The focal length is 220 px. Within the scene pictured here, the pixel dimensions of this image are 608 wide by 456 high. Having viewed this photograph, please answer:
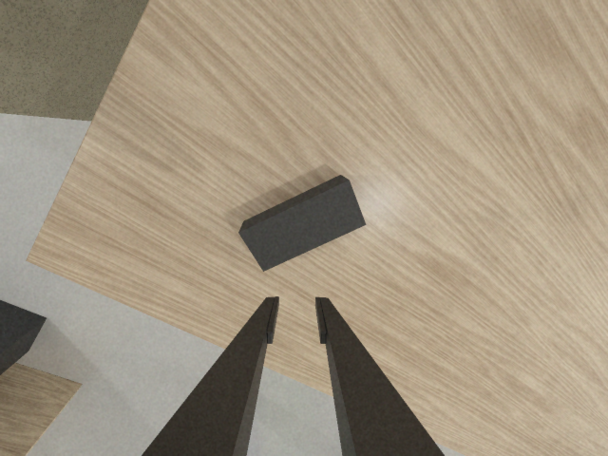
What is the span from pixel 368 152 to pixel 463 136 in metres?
0.110

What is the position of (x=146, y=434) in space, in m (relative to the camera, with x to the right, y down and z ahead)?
(-0.994, 1.306, 1.418)

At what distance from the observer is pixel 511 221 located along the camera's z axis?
300mm

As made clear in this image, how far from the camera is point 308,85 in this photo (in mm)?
219

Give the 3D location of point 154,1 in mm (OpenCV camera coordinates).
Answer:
(-124, -188, 186)

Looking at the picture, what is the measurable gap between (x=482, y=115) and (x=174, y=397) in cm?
182.1

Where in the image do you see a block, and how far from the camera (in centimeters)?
(302, 222), 23.4 centimeters

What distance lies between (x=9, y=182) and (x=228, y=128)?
3.807ft

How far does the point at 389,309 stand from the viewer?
1.106ft

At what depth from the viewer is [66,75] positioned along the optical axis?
1.607 ft

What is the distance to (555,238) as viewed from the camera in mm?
318

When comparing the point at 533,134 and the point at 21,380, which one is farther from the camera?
the point at 21,380

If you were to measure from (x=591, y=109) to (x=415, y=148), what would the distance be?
0.206m

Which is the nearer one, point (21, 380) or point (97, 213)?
point (97, 213)

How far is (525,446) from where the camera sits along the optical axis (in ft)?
1.784

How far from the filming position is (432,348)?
37.9cm

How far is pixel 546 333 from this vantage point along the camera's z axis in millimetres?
394

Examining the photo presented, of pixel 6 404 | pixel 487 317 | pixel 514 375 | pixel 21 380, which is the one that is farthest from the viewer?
pixel 21 380
